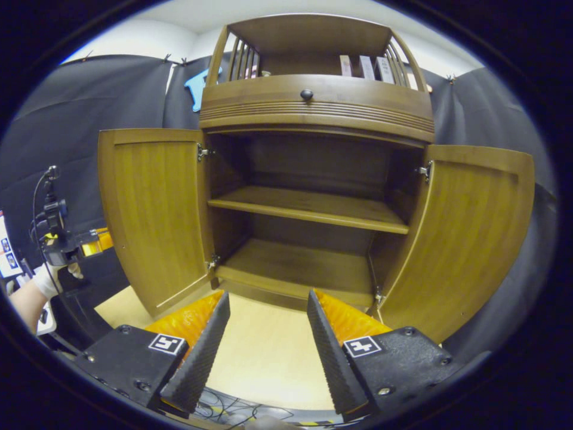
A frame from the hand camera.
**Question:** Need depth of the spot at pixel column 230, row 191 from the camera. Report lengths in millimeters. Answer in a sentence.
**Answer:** In this image, the depth of the spot at pixel column 230, row 191 is roughly 630 mm.

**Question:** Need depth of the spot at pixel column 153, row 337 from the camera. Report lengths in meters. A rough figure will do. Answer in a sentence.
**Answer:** The spot at pixel column 153, row 337 has a depth from the camera of 0.05 m.

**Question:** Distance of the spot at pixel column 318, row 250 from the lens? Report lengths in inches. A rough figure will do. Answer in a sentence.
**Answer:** The spot at pixel column 318, row 250 lies at roughly 32 in from the camera.

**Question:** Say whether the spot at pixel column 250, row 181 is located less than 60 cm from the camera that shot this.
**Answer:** no

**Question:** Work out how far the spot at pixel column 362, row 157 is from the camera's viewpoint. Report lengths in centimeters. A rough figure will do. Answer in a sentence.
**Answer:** The range from the camera to the spot at pixel column 362, row 157 is 68 cm.

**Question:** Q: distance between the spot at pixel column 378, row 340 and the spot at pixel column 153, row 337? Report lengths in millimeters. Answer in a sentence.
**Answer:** Measured point to point, the spot at pixel column 378, row 340 and the spot at pixel column 153, row 337 are 108 mm apart.

